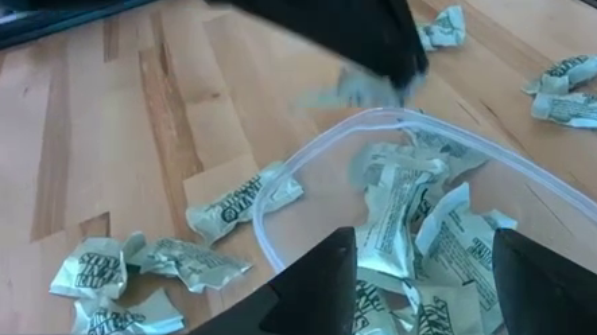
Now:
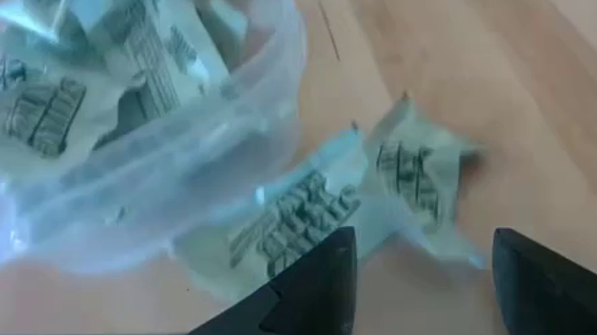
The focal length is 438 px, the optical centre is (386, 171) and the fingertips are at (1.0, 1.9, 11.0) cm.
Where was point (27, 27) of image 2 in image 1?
[385, 271]
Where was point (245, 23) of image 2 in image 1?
[513, 221]
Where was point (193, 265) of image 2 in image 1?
out of view
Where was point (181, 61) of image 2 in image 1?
[483, 261]
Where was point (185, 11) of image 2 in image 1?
[480, 224]
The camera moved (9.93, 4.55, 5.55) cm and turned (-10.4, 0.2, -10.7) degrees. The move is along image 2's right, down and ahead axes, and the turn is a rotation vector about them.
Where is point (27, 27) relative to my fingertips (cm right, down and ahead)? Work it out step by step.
In image 1: (385, 271)
Lens distortion: small
Without the rotation = (385, 271) rotated by (10.4, -0.2, 10.7) degrees = (373, 188)
Parallax in x = 373 - 27 = 346 px
Pixels from centre = 373 - 386 = -13 px
Depth = (focal length * move right - pixels from centre * move ahead) / parallax = (438 * 9.93 - (-13) * 5.55) / 346 = (4349.34 - (-72.15)) / 346 = 4421.49 / 346 = 12.8 cm
Right of the camera = (x - centre x) * depth / focal length = (27 - 386) * 12.8 / 438 = -10.5 cm
Down from the camera = (y - centre y) * depth / focal length = (27 - 171) * 12.8 / 438 = -4.2 cm
From the fingertips = (right, down, depth) - fingertips = (-10.5, -4.2, 12.8) - (1.0, 1.9, 11.0) = (-11.5, -6.1, 1.8) cm
Would closing now pinch that exact spot? no
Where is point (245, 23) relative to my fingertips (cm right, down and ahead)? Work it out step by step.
In image 1: (513, 221)
Lens distortion: small
Without the rotation = (513, 221) rotated by (10.4, -0.2, 10.7) degrees = (506, 164)
Parallax in x = 506 - 245 = 261 px
Pixels from centre = 506 - 386 = 120 px
Depth = (focal length * move right - pixels from centre * move ahead) / parallax = (438 * 9.93 - 120 * 5.55) / 261 = (4349.34 - 666) / 261 = 3683.34 / 261 = 14.1 cm
Right of the camera = (x - centre x) * depth / focal length = (245 - 386) * 14.1 / 438 = -4.5 cm
Down from the camera = (y - centre y) * depth / focal length = (23 - 171) * 14.1 / 438 = -4.8 cm
From the fingertips = (right, down, depth) - fingertips = (-4.5, -4.8, 14.1) - (1.0, 1.9, 11.0) = (-5.5, -6.7, 3.1) cm
Would closing now pinch that exact spot? no
